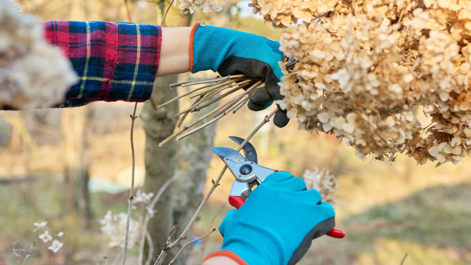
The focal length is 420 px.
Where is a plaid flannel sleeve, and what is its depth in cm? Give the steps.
Location: (108, 59)
Edge pixels: (45, 38), (156, 72)
Apparent size = √((156 − 45)² + (72 − 38)²) = 116 px
Physical size ≈ 15.6 cm
Distance from the camera = focal length × physical size / apparent size = 420 × 15.6 / 116 = 56.5 cm
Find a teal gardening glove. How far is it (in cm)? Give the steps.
Location: (240, 61)
Edge pixels: (193, 28), (288, 120)
Apparent size = √((288 − 193)² + (120 − 28)²) = 132 px
Physical size ≈ 18.6 cm
Distance from the camera = focal length × physical size / apparent size = 420 × 18.6 / 132 = 59.2 cm
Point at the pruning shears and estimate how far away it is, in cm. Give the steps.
Location: (248, 175)
Edge pixels: (213, 147), (343, 237)
Apparent size = √((343 − 213)² + (237 − 147)²) = 158 px
Physical size ≈ 21.1 cm
Distance from the camera = focal length × physical size / apparent size = 420 × 21.1 / 158 = 56.1 cm
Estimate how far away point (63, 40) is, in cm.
53.8
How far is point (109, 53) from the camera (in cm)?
55.6
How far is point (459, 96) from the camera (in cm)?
42.6
